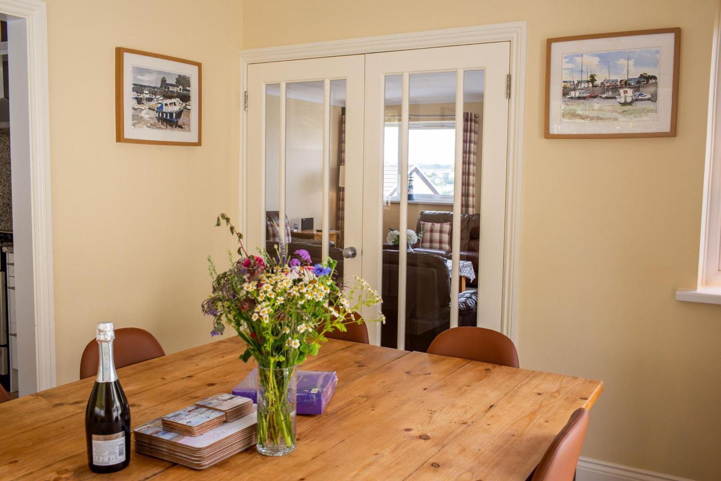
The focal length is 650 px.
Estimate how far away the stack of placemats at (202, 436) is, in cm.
153.1
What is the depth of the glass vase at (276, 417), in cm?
155.9
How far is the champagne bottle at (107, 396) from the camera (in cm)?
142.9
